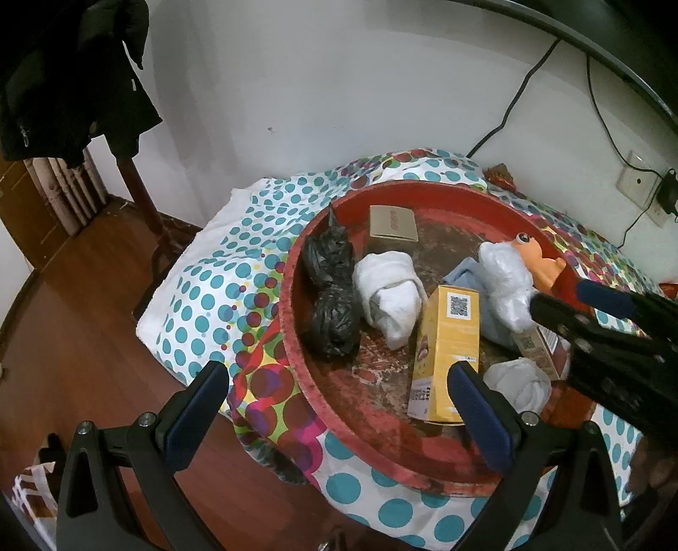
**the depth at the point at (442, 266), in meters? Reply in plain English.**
The point at (442, 266) is at a depth of 0.256 m.

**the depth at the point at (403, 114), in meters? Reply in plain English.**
The point at (403, 114) is at a depth of 0.381 m.

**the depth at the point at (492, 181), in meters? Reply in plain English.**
The point at (492, 181) is at a depth of 0.367 m.

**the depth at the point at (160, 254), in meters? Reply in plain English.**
The point at (160, 254) is at a depth of 0.857 m.

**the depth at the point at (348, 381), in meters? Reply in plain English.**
The point at (348, 381) is at a depth of 0.186 m.

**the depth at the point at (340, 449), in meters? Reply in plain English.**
The point at (340, 449) is at a depth of 0.157 m.

